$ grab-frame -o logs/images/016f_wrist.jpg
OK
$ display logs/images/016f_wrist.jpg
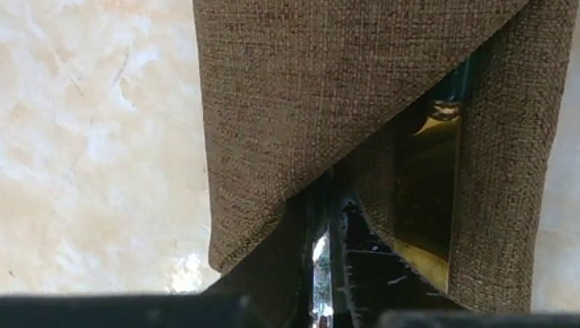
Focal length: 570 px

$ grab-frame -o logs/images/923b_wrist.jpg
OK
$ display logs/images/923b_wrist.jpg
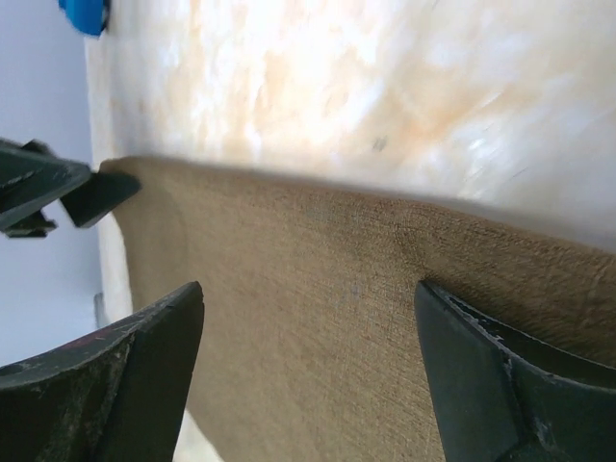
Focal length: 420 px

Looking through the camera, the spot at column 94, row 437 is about 7.5 cm away.
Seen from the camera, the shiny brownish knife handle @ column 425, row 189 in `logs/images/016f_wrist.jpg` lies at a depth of 15.0 cm.
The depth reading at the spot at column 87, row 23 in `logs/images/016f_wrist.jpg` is 16.8 cm.
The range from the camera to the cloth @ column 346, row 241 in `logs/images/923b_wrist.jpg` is 17.6 cm.
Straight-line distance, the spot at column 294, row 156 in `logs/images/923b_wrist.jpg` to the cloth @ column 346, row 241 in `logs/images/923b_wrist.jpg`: 5.4 cm.
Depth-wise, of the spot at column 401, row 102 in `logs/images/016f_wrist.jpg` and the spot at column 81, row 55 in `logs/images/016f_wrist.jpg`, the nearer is the spot at column 401, row 102 in `logs/images/016f_wrist.jpg`.
